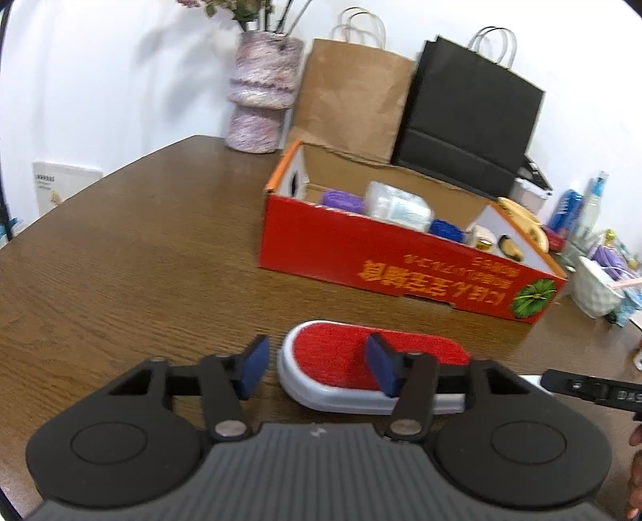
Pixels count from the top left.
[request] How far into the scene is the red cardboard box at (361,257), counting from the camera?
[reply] Estimated at 24.1 centimeters.
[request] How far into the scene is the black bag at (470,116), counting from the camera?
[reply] Estimated at 45.4 centimeters.
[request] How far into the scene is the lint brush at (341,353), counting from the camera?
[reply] Estimated at 15.4 centimeters.
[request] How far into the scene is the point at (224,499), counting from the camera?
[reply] Estimated at 3.7 centimeters.
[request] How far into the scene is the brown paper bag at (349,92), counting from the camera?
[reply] Estimated at 50.0 centimeters.
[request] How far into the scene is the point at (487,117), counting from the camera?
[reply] Estimated at 44.7 centimeters.
